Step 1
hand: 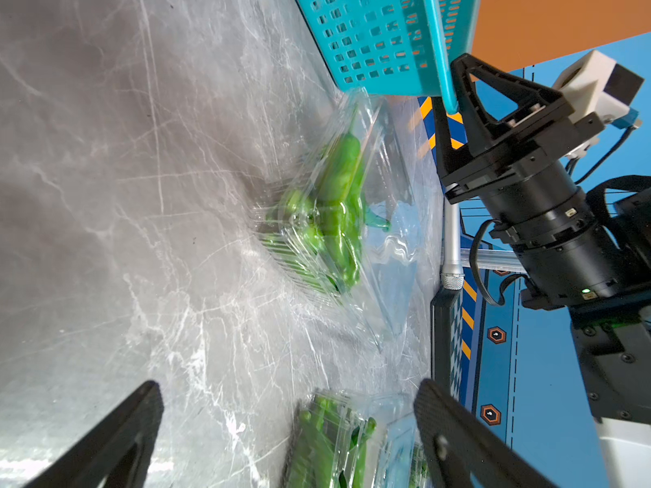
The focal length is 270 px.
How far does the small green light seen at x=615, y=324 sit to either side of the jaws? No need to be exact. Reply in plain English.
Looks like 24cm to the right.
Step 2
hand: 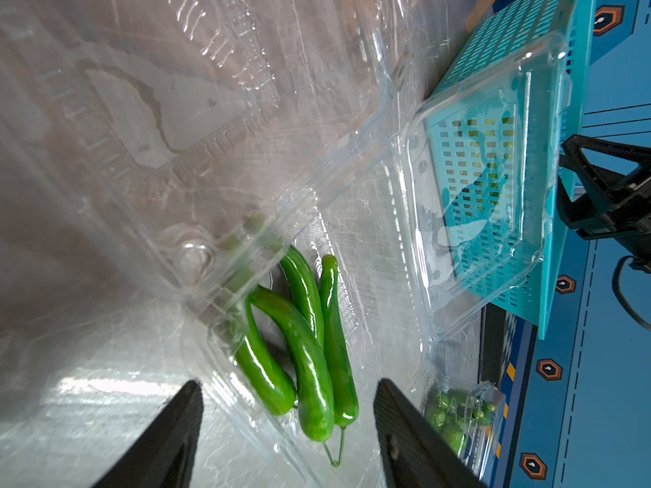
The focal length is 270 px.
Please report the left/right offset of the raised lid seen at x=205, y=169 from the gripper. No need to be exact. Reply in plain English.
Best guess: 4cm to the left.
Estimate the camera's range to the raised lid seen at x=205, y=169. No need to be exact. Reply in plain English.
The camera is 13cm from the raised lid seen at x=205, y=169.
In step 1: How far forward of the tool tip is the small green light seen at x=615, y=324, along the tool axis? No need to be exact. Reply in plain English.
Roughly 9cm.
